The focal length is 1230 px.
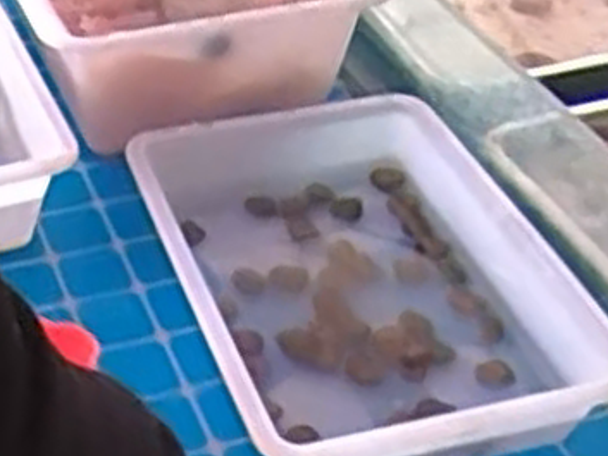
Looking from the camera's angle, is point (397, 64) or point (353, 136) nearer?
point (353, 136)

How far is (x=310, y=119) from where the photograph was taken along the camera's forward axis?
3.289 ft

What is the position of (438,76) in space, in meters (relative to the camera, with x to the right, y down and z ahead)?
(0.119, -0.135, 1.109)

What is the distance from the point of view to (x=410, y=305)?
89.2cm

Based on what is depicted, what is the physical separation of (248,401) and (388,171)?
0.323m

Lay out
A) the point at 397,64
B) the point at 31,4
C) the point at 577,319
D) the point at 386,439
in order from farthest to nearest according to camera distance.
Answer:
the point at 397,64, the point at 31,4, the point at 577,319, the point at 386,439

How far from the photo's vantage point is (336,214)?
99.4 cm

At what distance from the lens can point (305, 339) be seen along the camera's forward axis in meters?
0.851

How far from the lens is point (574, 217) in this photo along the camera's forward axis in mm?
955

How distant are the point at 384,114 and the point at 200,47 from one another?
159 millimetres

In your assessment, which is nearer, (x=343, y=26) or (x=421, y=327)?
(x=421, y=327)

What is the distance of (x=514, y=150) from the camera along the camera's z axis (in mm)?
984

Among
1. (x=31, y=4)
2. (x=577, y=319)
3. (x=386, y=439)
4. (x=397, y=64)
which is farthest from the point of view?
(x=397, y=64)

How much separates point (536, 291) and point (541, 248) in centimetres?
3.0

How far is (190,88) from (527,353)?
369 mm

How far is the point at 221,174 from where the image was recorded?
98.5 centimetres

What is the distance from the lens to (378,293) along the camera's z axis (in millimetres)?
897

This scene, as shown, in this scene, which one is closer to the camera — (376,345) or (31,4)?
(376,345)

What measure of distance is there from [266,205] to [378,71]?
9.76 inches

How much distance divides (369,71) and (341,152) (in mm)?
186

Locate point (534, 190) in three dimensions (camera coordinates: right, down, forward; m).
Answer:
(0.176, -0.030, 0.975)

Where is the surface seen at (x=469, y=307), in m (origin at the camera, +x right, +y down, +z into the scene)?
(0.117, 0.056, 0.908)

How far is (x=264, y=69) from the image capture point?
106.7 cm
